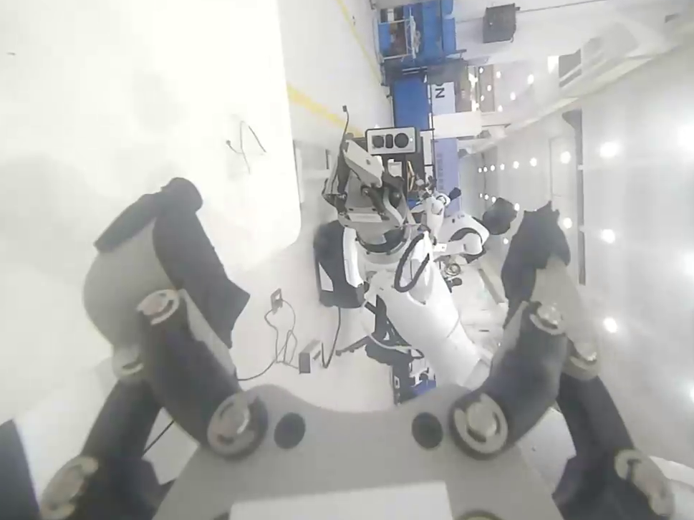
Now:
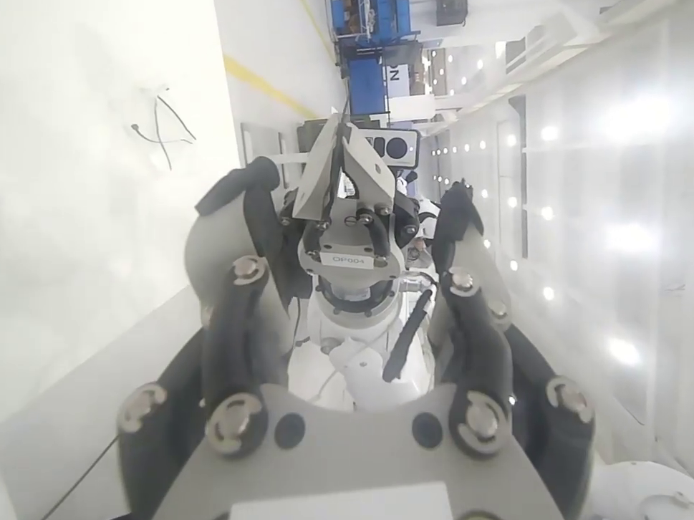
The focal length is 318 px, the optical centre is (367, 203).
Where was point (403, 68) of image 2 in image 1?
[449, 86]
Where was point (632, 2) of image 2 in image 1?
out of view
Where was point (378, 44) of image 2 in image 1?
[423, 64]
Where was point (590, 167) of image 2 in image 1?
[658, 186]
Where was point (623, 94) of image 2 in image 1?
out of view
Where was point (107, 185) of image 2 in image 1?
[206, 185]
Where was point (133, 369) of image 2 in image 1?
hidden
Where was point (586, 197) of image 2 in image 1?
[654, 218]
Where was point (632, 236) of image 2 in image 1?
out of view
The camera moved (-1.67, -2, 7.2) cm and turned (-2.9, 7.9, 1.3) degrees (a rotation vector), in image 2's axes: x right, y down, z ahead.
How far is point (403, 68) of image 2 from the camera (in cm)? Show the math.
Same point in image 1: (449, 86)
Lens distortion: small
Without the rotation = (449, 86) rotated by (2.9, -7.9, -1.3) degrees = (402, 69)
Shift in x = 402 - 403 = -1 px, too small to triangulate
Estimated depth: about 610.2 cm
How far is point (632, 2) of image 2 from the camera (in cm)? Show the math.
Same point in image 1: out of view, so can't triangulate
Estimated depth: about 426.9 cm
